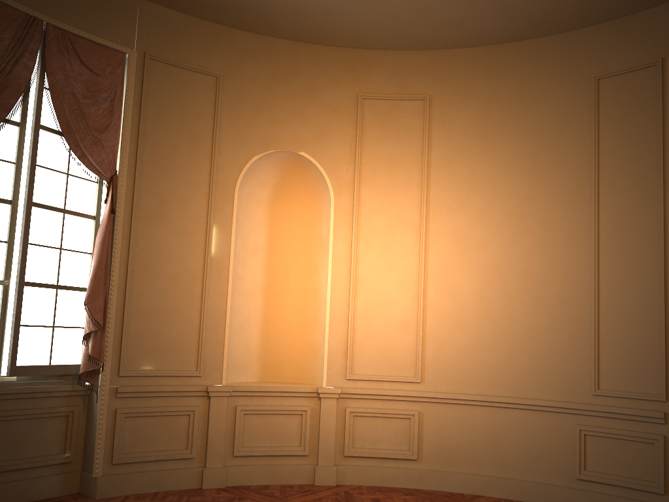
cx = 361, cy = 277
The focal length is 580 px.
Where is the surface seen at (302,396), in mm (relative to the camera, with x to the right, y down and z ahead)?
(-550, 1116, 5450)

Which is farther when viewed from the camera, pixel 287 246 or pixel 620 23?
pixel 287 246

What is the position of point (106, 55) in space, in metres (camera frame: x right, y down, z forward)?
(-2.15, -1.88, 4.90)

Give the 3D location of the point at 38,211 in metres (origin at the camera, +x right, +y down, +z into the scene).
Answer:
(-2.53, -0.52, 4.55)

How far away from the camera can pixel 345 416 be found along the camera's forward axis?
5477 millimetres

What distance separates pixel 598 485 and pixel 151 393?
383cm

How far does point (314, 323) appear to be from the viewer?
19.0 ft

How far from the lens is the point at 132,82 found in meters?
5.01

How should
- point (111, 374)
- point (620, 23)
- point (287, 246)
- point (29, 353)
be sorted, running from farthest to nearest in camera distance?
point (287, 246) → point (620, 23) → point (111, 374) → point (29, 353)

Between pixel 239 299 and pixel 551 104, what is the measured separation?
11.4 feet

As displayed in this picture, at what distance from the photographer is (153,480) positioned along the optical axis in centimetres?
490

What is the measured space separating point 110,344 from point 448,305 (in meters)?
3.00

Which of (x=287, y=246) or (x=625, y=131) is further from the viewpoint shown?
(x=287, y=246)

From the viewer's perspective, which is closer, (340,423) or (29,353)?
(29,353)

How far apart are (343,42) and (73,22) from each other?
2415mm

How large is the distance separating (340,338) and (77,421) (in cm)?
236

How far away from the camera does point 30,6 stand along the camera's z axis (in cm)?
444

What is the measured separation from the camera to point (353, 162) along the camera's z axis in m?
5.72

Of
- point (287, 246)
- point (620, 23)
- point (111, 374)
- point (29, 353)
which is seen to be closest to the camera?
point (29, 353)

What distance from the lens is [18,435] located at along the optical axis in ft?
14.7

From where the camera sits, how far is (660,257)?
15.3ft

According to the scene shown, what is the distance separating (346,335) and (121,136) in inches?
106

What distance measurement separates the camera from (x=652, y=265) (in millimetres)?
4725
